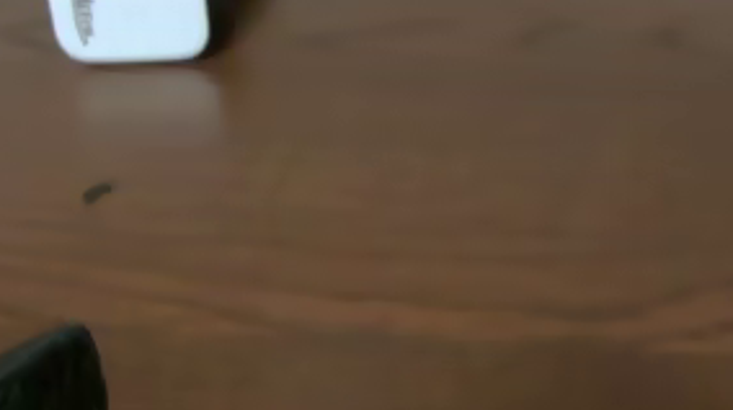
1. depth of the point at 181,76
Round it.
51 cm.
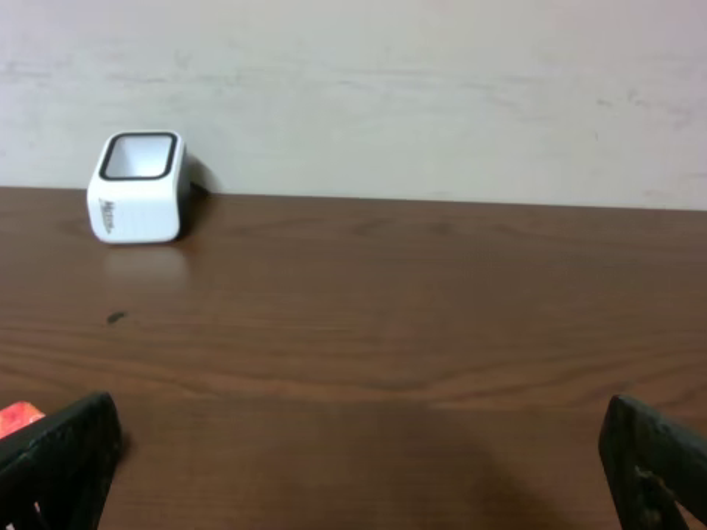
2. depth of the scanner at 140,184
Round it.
48 cm.
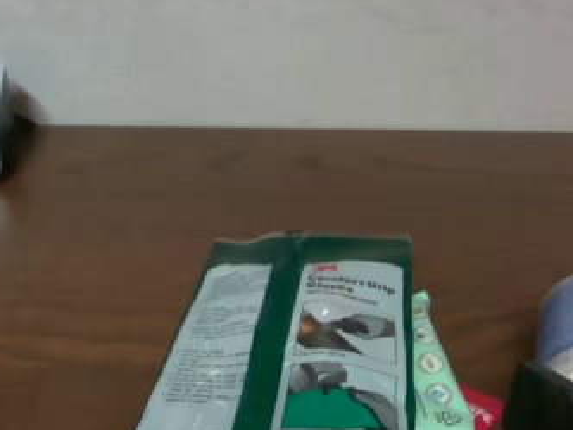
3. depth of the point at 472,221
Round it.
48 cm.
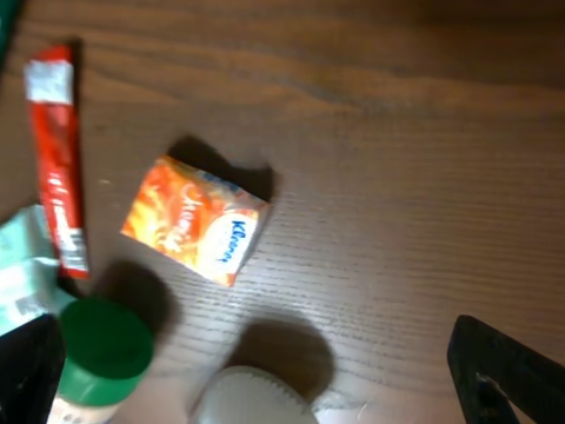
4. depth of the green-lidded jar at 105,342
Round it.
23 cm.
